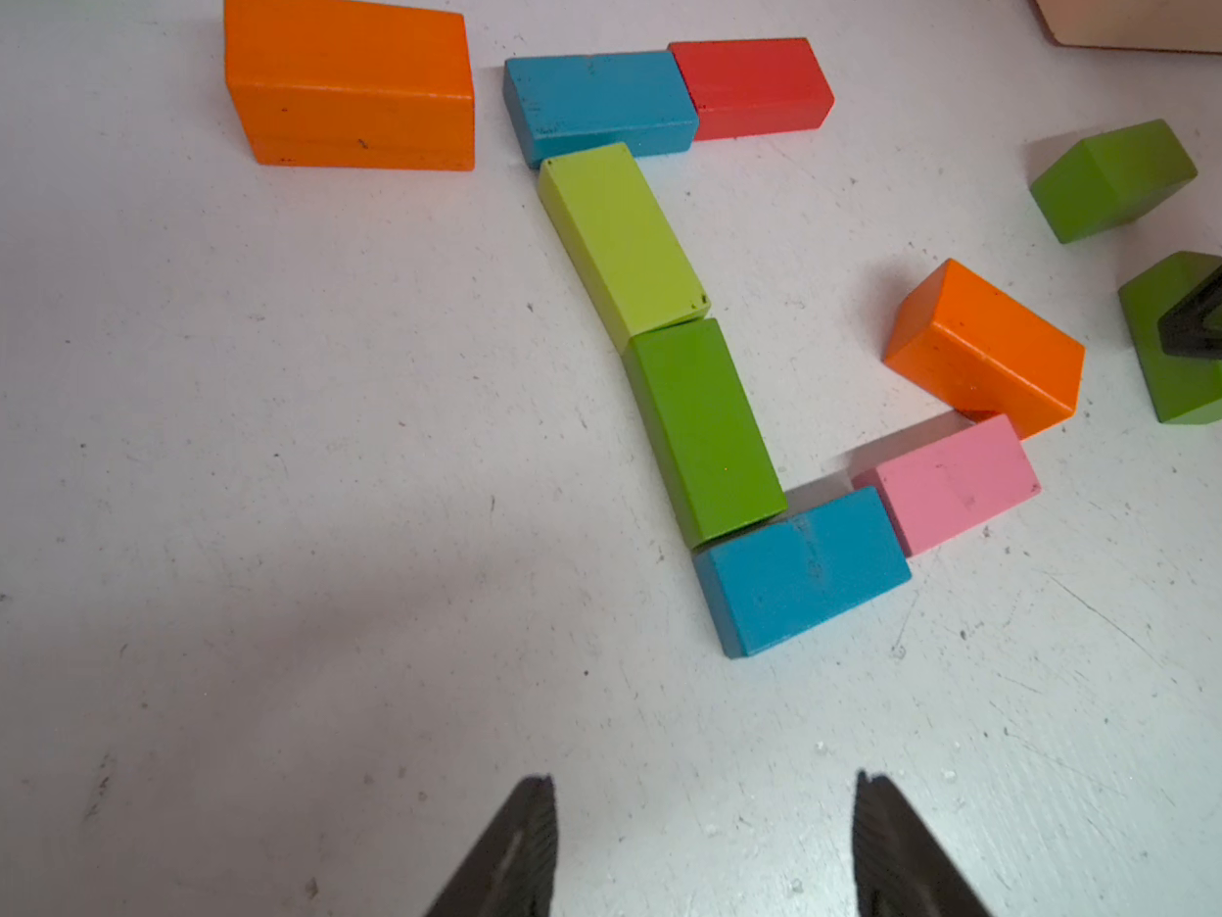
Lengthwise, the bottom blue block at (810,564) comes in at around 6.0 cm.
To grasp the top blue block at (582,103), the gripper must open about 3.2 cm.
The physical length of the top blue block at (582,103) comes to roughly 6.1 cm.
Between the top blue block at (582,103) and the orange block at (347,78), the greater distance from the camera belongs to the top blue block.
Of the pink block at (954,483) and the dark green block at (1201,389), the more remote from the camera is the dark green block.
